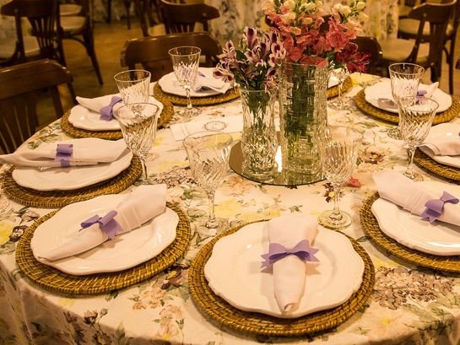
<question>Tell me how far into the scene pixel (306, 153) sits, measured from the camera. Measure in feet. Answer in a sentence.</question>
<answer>Pixel (306, 153) has a depth from the camera of 5.8 feet.</answer>
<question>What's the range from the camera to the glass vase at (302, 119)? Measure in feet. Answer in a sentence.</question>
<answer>In camera coordinates, the glass vase at (302, 119) has a depth of 5.7 feet.</answer>
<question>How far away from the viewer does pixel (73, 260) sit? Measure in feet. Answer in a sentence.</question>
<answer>Relative to the camera, pixel (73, 260) sits at a depth of 4.7 feet.</answer>
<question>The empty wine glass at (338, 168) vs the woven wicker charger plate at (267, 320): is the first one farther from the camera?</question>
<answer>yep</answer>
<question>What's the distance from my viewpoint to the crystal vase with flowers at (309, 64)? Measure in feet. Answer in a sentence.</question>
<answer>Looking through the camera, the crystal vase with flowers at (309, 64) is about 5.5 feet away.</answer>
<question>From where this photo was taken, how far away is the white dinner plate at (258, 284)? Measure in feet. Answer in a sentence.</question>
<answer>The picture puts the white dinner plate at (258, 284) at a depth of 4.5 feet.</answer>
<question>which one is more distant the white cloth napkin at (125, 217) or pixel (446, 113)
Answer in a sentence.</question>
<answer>Between the white cloth napkin at (125, 217) and pixel (446, 113), the greater distance from the camera belongs to pixel (446, 113).</answer>
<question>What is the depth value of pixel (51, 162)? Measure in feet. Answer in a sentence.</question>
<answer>The distance from the camera to pixel (51, 162) is 5.8 feet.</answer>
